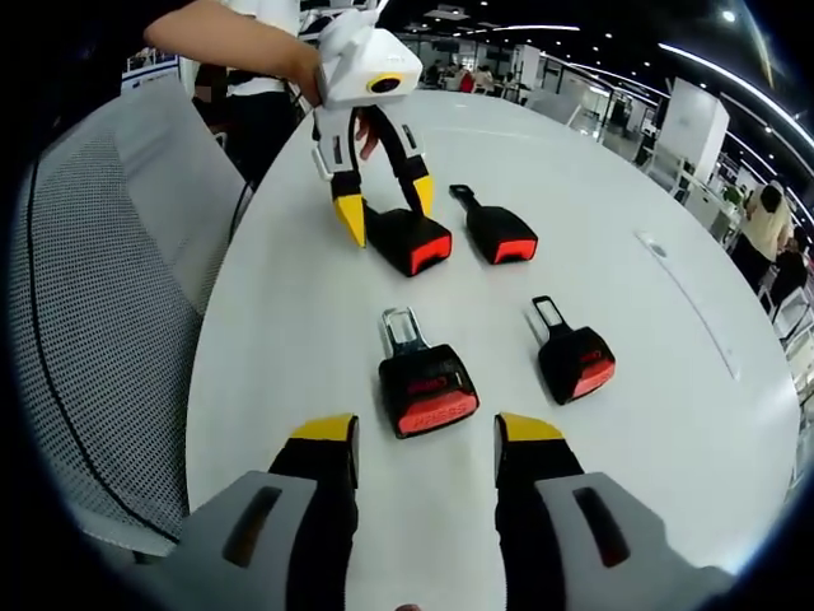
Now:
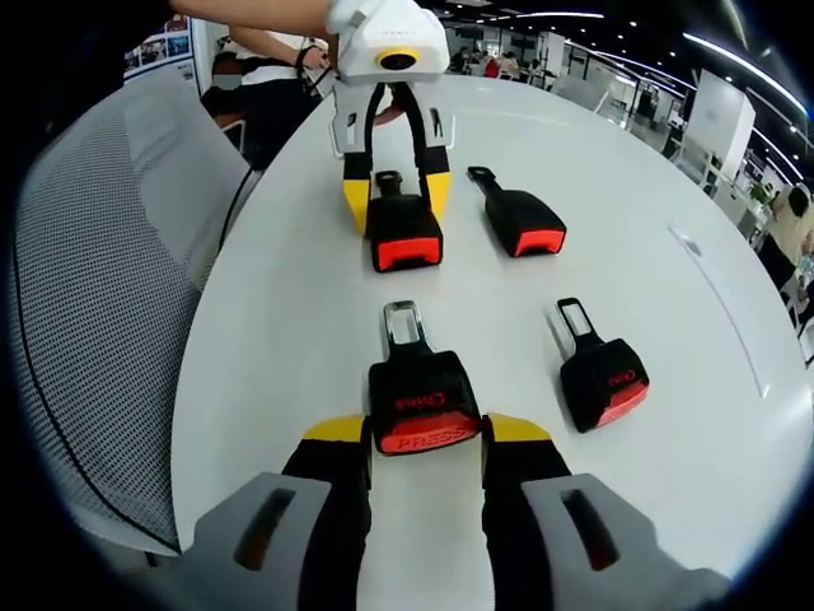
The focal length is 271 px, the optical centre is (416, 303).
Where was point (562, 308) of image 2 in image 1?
[537, 304]
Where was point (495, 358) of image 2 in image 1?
[481, 348]
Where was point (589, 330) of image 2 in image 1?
[560, 321]
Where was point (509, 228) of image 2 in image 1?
[488, 239]
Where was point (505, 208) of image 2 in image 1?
[484, 222]
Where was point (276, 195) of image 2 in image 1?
[272, 210]
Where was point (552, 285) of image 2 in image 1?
[527, 287]
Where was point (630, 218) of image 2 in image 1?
[598, 225]
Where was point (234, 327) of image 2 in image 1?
[244, 331]
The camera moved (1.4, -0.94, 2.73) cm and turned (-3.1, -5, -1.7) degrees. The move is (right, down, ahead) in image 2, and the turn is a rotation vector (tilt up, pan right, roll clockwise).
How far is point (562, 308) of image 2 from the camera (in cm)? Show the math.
In image 1: (537, 304)
Lens distortion: too large to triangulate
Depth by eye ≈ 16.5 cm
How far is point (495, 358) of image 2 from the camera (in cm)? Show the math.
In image 1: (481, 348)
Lens distortion: small
Corrected for the turn = (481, 348) rotated by (3.1, 5, 1.7) degrees = (505, 336)
Shift in y = 336 − 358 = -22 px
Pixels from centre = 336 − 303 = 33 px
Depth = (focal length × move down − pixels from centre × move ahead) / shift = (271 × (-0.94) − 33 × 2.73) / (-22) = (-254.74 − 90.09) / (-22) = -344.83 / (-22) = 15.7 cm
